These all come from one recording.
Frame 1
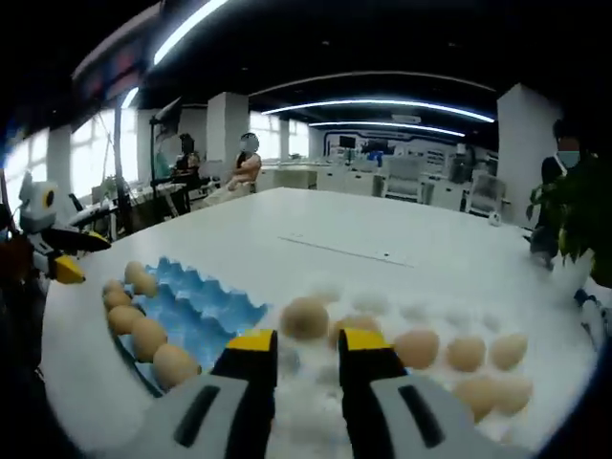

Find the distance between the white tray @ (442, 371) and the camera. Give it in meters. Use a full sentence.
The distance between the lens and the white tray @ (442, 371) is 0.10 m.

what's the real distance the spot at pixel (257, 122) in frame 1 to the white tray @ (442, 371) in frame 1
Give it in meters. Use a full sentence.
The actual distance between the spot at pixel (257, 122) in frame 1 and the white tray @ (442, 371) in frame 1 is close to 6.08 m.

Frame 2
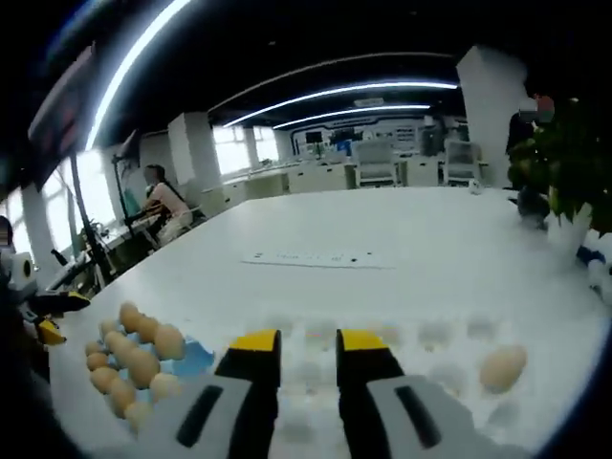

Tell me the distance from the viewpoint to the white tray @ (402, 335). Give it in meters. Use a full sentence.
The white tray @ (402, 335) sits 0.15 m from the camera.

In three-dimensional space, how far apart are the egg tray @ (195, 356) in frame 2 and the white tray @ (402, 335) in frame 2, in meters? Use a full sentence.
A straight line from the egg tray @ (195, 356) in frame 2 to the white tray @ (402, 335) in frame 2 would be 0.21 m long.

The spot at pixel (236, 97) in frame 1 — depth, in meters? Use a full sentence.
The camera is separated from the spot at pixel (236, 97) in frame 1 by 3.36 m.

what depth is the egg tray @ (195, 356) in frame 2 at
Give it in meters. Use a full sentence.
From the lens, the egg tray @ (195, 356) in frame 2 is about 0.16 m away.

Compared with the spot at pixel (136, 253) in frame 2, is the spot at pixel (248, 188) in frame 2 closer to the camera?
No

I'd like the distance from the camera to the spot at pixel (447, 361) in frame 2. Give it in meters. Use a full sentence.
The distance from the camera to the spot at pixel (447, 361) in frame 2 comes out to 0.10 m.

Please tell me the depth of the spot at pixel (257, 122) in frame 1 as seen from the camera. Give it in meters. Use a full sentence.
From the lens, the spot at pixel (257, 122) in frame 1 is about 4.94 m away.

